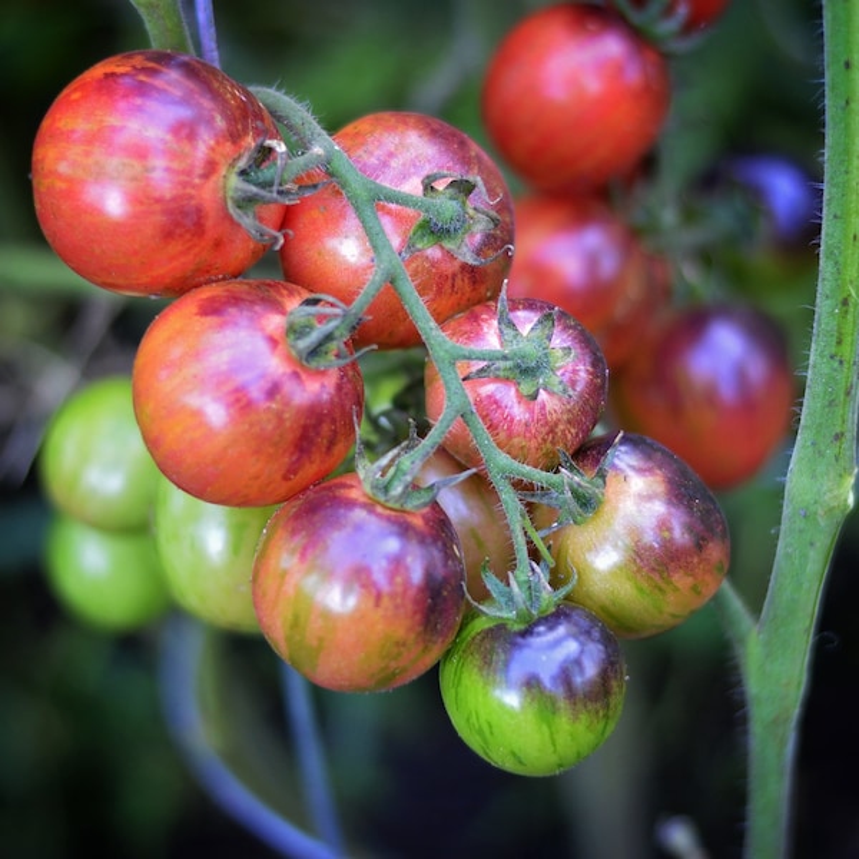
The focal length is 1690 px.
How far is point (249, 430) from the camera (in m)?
0.248
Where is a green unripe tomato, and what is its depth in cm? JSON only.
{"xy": [534, 689], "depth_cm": 25.1}
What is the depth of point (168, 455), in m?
0.253
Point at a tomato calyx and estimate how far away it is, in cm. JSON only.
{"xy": [527, 355], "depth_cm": 25.1}
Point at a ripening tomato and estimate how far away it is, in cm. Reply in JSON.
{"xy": [151, 173], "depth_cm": 25.1}
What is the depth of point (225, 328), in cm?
24.9
